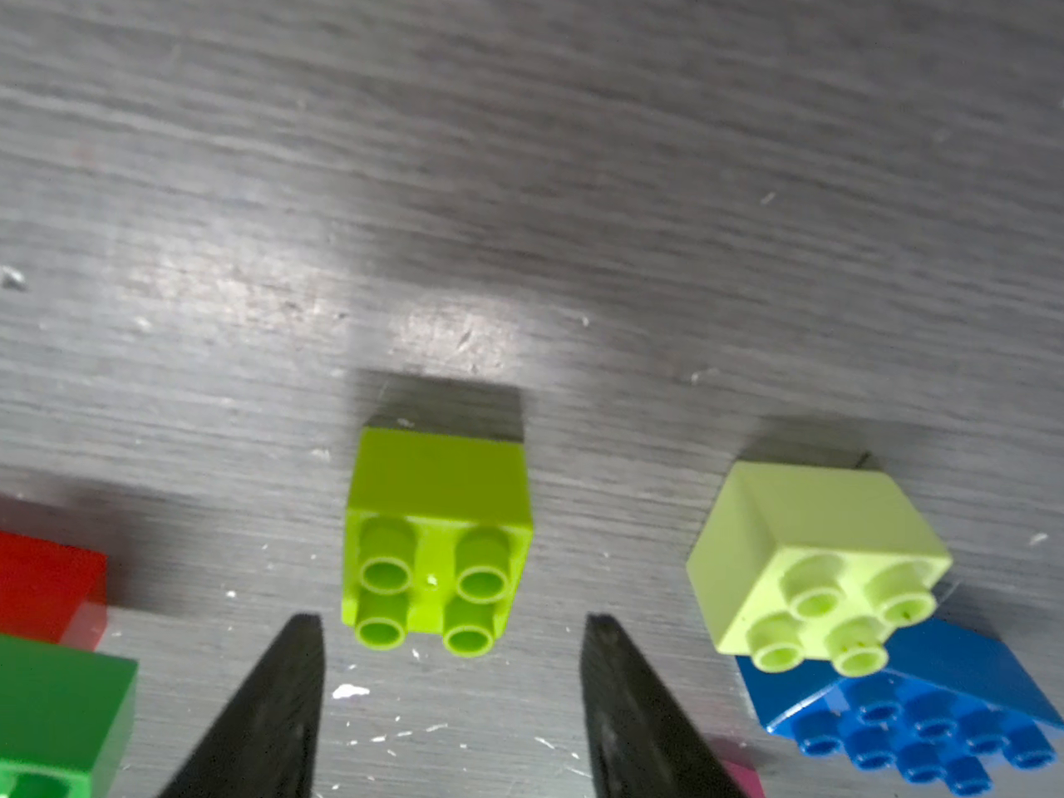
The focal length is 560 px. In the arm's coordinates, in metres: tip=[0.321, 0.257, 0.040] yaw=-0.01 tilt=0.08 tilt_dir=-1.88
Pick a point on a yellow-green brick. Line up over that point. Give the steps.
Yellow-green brick: pixel (439, 536)
Spot straight below the gripper: (472, 613)
Error right in the picture ≈ -0.005 m
Error up in the picture ≈ 0.016 m
Picture right, in the arm's axes = (cos(yaw), sin(yaw)) = (cos(-0.01), sin(-0.01)) = (1.000, -0.010)
Picture up, in the arm's axes = (-sin(yaw), cos(yaw)) = (0.010, 1.000)
Move = error right * picture right + error up * picture up = -0.005 * (1.000, -0.010) + 0.016 * (0.010, 1.000) = (-0.005, 0.016) m
Target = tip + move = (0.321, 0.257) + (-0.005, 0.016) = (0.316, 0.273) m
Length of the move = sqrt((-0.005)^2 + 0.016^2) = 0.017 m
Lined up before moving (within 0.02 m)? 0.017 < 0.02, so yes
